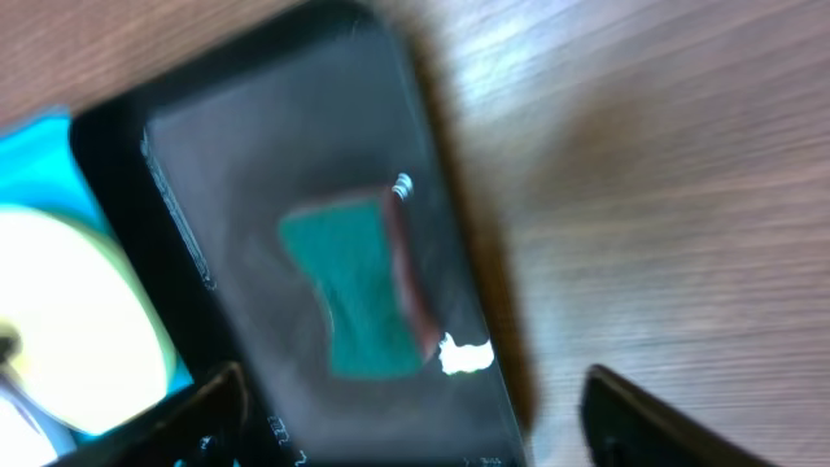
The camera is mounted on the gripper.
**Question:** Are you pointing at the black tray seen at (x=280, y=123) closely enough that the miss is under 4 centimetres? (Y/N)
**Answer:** N

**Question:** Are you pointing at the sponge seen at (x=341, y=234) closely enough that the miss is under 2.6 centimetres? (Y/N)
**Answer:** N

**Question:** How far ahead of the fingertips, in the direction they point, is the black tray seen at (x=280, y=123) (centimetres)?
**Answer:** 14.7 centimetres

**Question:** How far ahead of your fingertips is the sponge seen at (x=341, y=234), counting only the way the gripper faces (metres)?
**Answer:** 0.120 metres

